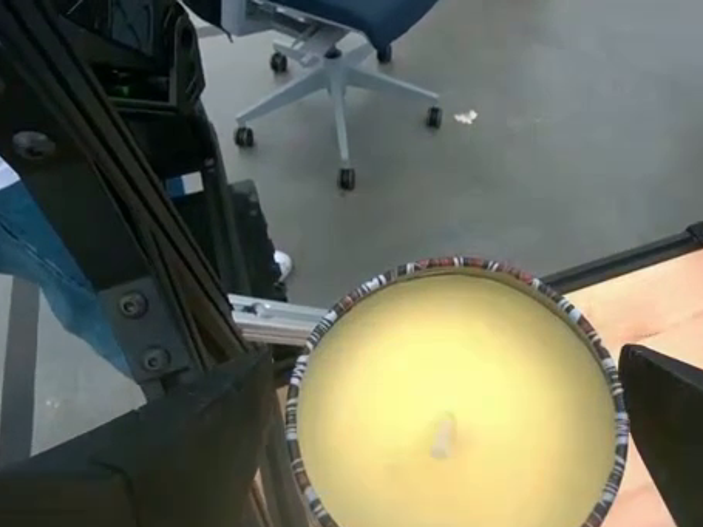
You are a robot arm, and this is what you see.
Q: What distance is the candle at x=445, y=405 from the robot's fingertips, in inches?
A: Approx. 0.7 in.
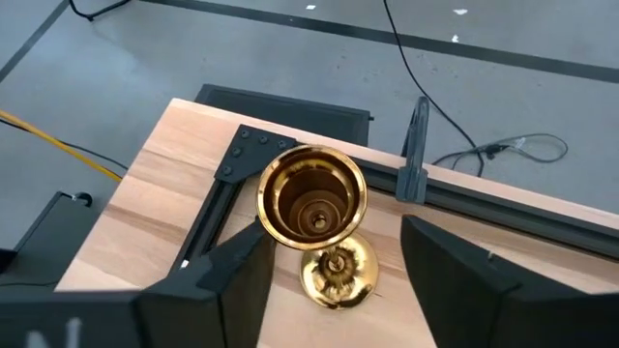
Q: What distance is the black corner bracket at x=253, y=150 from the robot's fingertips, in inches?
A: Approx. 8.1 in.
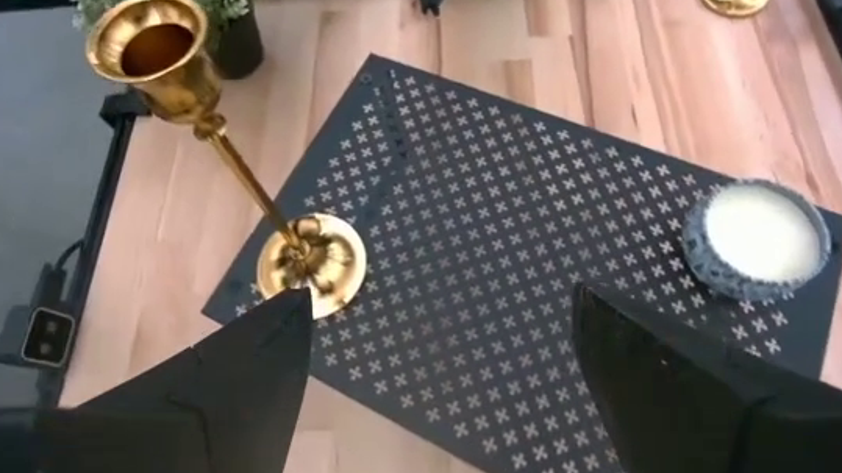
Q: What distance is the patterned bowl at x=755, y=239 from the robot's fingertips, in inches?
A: Approx. 8.9 in.
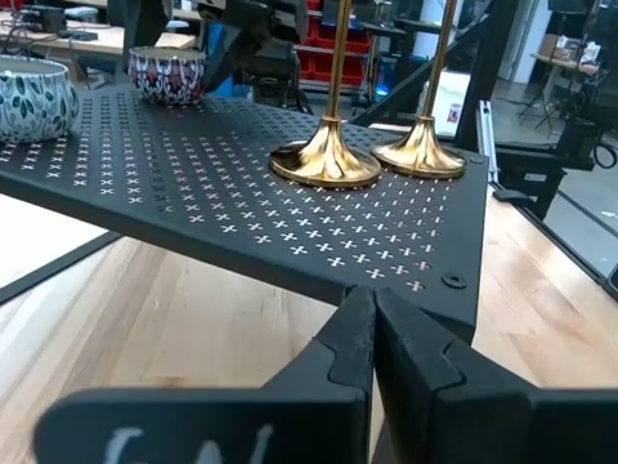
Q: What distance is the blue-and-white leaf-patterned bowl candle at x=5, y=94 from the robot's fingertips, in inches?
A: Approx. 8.7 in.
